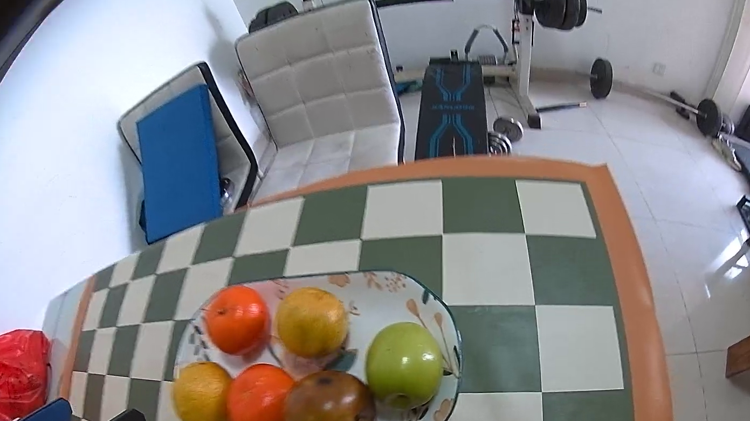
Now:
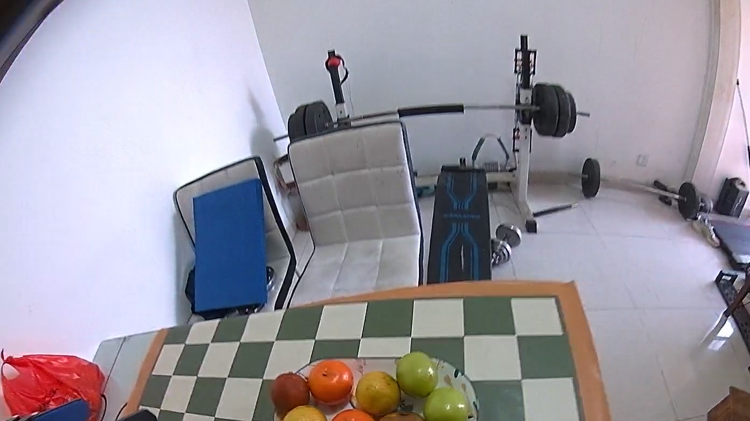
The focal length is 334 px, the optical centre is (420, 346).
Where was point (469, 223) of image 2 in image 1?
[462, 114]
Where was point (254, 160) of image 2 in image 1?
[198, 67]
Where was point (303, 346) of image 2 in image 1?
[220, 270]
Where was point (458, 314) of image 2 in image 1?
[434, 202]
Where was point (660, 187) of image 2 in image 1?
[678, 98]
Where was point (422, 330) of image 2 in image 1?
[379, 228]
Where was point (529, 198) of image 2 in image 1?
[531, 93]
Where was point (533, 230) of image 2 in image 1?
[536, 126]
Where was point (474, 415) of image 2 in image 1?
[455, 370]
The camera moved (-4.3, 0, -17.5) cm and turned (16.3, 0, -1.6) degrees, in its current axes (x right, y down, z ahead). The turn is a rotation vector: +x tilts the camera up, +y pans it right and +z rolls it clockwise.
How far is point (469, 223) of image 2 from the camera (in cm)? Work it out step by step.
In image 1: (462, 114)
Lens distortion: too large to triangulate
Depth by eye ≈ 153.4 cm
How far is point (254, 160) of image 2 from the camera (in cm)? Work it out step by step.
In image 1: (198, 67)
Lens distortion: too large to triangulate
Depth by eye ≈ 87.6 cm
